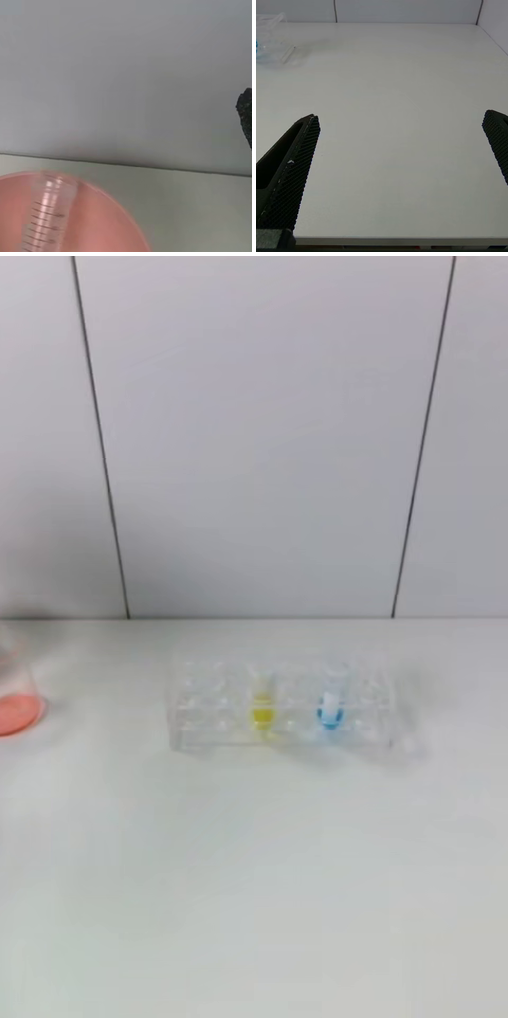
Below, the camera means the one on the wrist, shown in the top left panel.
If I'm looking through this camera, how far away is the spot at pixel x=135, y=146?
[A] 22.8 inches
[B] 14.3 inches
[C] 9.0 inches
[B] 14.3 inches

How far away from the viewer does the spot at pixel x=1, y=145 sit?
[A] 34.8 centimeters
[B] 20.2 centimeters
[A] 34.8 centimeters

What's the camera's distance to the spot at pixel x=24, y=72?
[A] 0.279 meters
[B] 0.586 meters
[A] 0.279 meters

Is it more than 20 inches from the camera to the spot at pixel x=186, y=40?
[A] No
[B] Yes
[A] No

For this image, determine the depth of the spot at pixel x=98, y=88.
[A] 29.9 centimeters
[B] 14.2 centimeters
[A] 29.9 centimeters

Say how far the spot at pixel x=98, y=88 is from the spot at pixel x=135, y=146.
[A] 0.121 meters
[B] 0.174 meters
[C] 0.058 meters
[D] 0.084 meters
[D] 0.084 meters

